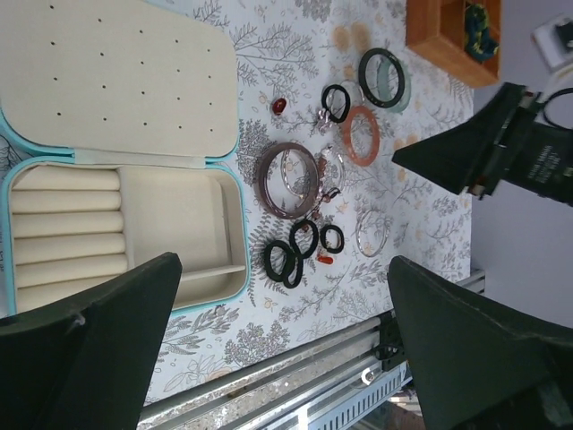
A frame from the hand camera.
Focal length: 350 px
Q: From the camera's view, to sweep the lid located at (104, 75) away from the gripper, do you sweep to the right?
A: no
Q: Which vertical edge of the frame is not the closest one to the case located at (118, 90), left or right?
A: right
Q: Suppose a robot drags the lid located at (104, 75) a little to the left. Relative to the image, is that away from the centre or toward the centre?
A: away from the centre
